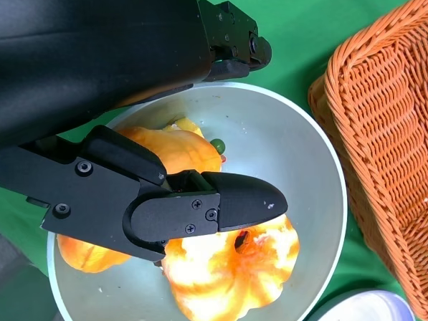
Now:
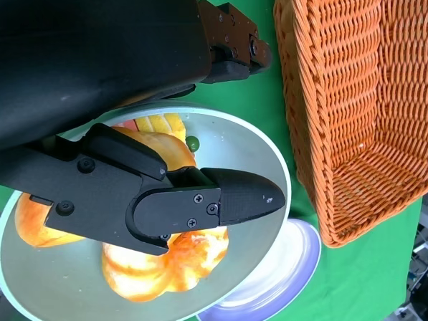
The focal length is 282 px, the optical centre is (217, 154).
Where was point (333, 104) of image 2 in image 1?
[385, 166]
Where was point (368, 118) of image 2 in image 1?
[425, 172]
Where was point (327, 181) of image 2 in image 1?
[402, 250]
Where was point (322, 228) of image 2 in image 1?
[411, 300]
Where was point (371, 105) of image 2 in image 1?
[424, 159]
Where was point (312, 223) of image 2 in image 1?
[396, 291]
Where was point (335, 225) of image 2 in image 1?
[424, 294]
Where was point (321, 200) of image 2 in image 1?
[401, 271]
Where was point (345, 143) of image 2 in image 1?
[408, 201]
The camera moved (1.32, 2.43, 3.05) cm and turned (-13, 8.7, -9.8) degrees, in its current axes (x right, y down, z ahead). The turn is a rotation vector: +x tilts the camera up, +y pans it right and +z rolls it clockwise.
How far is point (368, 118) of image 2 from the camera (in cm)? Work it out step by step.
In image 1: (425, 172)
Lens distortion: small
Corrected for the turn = (425, 172) rotated by (13, -8.7, 9.8) degrees = (365, 138)
Shift in y = 138 - 118 = 20 px
Pixels from centre = 138 - 154 = -16 px
Depth = (focal length · move down - pixels from centre · move ahead) / shift = (282 · 2.43 - (-16) · 3.05) / 20 = (685.26 - (-48.8)) / 20 = 734.06 / 20 = 36.7 cm
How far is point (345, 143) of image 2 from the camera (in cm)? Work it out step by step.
In image 1: (408, 201)
Lens distortion: small
Corrected for the turn = (408, 201) rotated by (13, -8.7, 9.8) degrees = (343, 161)
Shift in y = 161 - 143 = 18 px
Pixels from centre = 161 - 154 = 7 px
Depth = (focal length · move down - pixels from centre · move ahead) / shift = (282 · 2.43 - 7 · 3.05) / 18 = (685.26 - 21.35) / 18 = 663.91 / 18 = 36.9 cm
